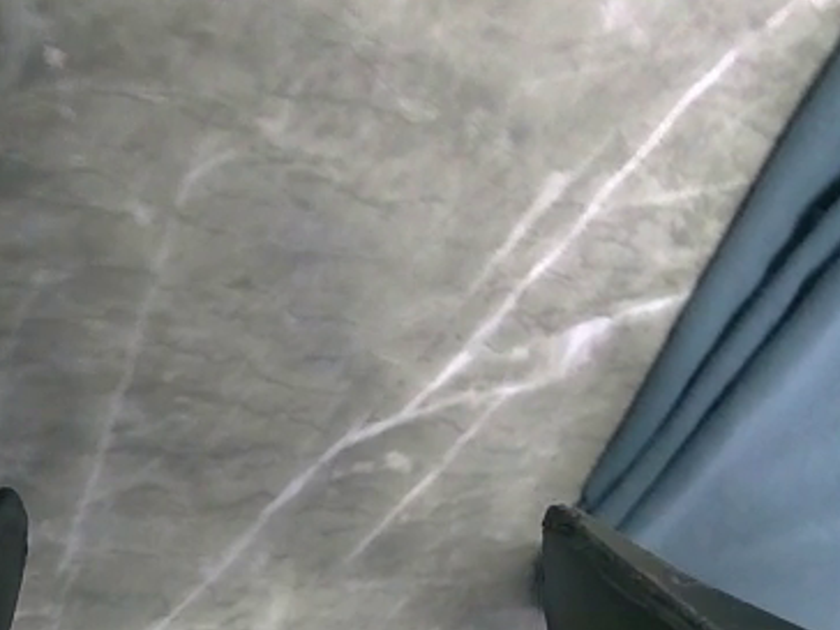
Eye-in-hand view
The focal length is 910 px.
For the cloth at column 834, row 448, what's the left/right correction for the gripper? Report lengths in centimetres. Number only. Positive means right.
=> +15.7
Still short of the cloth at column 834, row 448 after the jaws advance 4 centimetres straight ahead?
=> Yep.
